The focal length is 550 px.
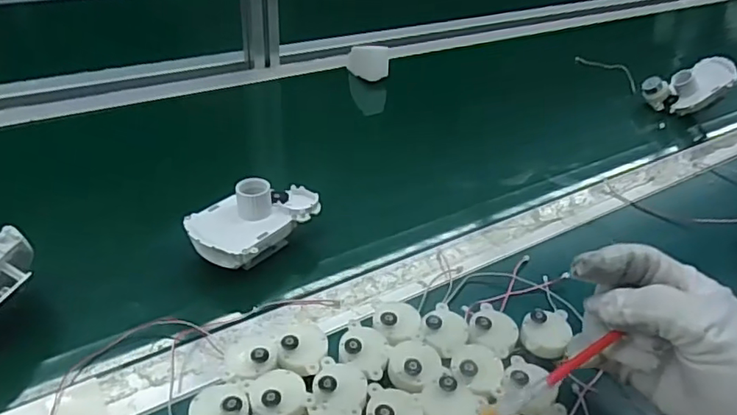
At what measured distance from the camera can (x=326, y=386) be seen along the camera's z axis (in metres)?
0.316

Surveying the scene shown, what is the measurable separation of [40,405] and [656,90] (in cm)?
74.6

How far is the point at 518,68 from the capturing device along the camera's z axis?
3.286ft

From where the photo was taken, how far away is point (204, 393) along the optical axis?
0.316 meters

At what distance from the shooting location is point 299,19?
4.917ft

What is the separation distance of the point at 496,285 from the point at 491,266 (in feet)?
0.081

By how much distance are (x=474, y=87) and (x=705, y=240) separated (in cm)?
57.9

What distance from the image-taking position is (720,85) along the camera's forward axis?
680mm

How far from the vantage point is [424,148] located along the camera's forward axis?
103.5 cm

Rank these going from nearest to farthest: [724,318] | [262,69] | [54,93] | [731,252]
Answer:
[724,318] → [731,252] → [54,93] → [262,69]

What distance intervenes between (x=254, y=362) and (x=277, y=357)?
0.014 meters

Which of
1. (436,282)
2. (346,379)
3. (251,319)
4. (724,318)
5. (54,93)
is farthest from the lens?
(54,93)

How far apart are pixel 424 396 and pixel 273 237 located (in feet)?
0.580

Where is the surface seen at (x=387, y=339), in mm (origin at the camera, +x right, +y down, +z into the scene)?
(13, 85, 355)

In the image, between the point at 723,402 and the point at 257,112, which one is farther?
the point at 257,112

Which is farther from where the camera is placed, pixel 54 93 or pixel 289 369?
pixel 54 93

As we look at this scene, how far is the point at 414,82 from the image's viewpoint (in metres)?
0.997

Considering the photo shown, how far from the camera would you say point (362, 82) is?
0.774 m

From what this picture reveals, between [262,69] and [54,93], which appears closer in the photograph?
[54,93]

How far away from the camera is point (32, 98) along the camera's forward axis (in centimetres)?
66.5

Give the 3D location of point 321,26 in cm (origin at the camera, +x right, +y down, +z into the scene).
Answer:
(-13.0, -50.3, 153.9)

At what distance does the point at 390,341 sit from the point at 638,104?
23.31 inches

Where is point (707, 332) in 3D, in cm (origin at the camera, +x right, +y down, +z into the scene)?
(15.8, 5.8, 25.8)
